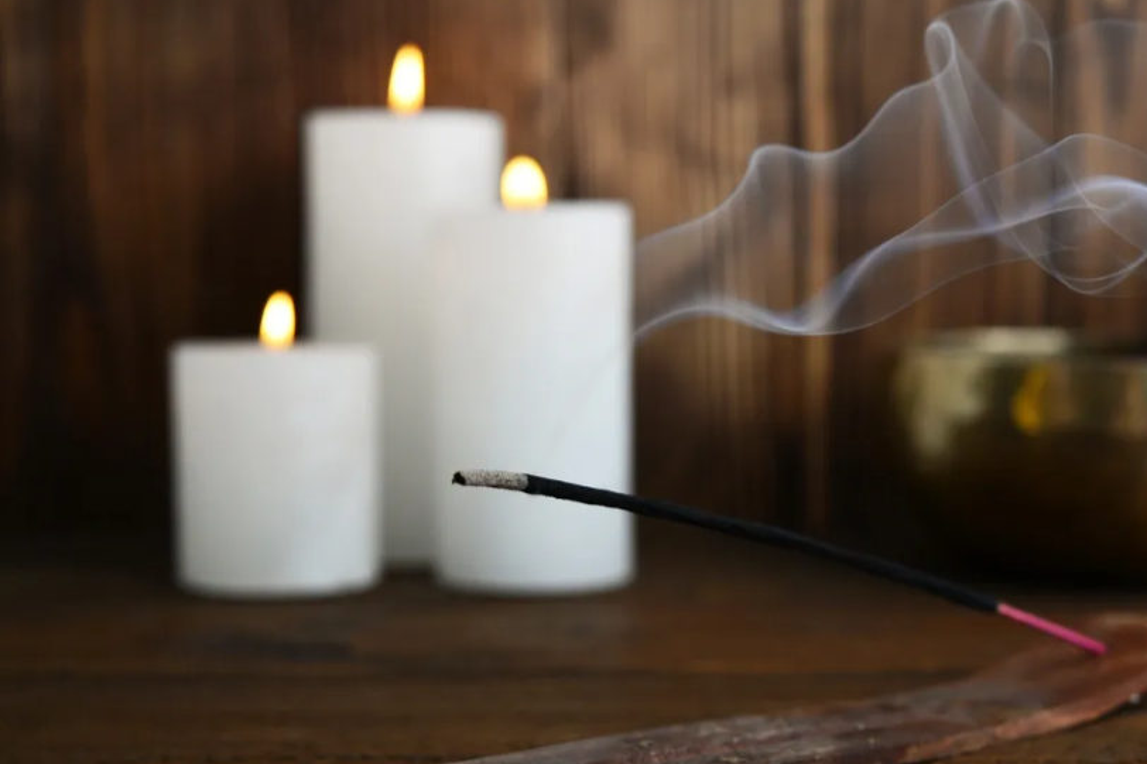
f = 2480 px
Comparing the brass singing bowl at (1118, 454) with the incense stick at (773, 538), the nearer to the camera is the incense stick.
